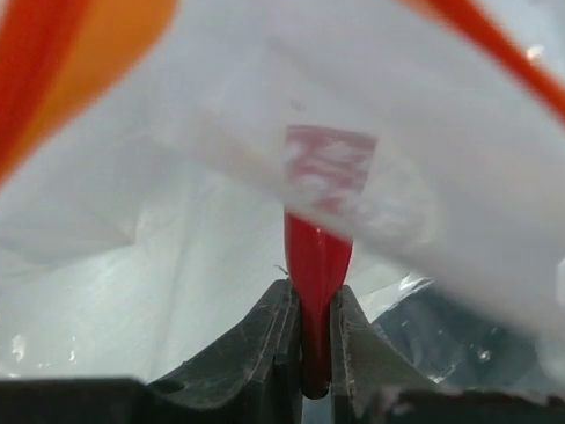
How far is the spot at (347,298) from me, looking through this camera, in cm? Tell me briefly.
The depth of the spot at (347,298) is 12.4 centimetres.
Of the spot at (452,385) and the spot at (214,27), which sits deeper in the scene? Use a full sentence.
Between the spot at (452,385) and the spot at (214,27), the more distant from the lens is the spot at (452,385).
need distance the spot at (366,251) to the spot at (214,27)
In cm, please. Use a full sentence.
The distance separating the spot at (366,251) and the spot at (214,27) is roughly 13.7 centimetres.
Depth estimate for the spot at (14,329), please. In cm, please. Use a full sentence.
The range from the camera to the spot at (14,329) is 22.0 centimetres.
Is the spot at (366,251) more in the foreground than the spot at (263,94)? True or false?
False
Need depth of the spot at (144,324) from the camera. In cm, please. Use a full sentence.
Measured from the camera, the spot at (144,324) is 24.0 centimetres away.
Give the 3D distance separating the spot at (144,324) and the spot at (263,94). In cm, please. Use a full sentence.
distance from the spot at (144,324) to the spot at (263,94) is roughly 12.0 centimetres
